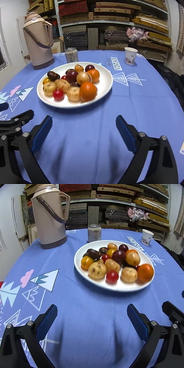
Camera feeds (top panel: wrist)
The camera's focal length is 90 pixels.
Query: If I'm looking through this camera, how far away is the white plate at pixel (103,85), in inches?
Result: 11.3 inches
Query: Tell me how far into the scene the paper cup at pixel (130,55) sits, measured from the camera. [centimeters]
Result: 39.6 centimeters
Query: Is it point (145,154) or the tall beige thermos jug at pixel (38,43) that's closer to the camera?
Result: point (145,154)
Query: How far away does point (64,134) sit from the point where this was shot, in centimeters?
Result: 17.6 centimeters
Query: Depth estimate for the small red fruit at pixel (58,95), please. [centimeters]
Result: 23.4 centimeters
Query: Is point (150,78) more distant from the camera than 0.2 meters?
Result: yep
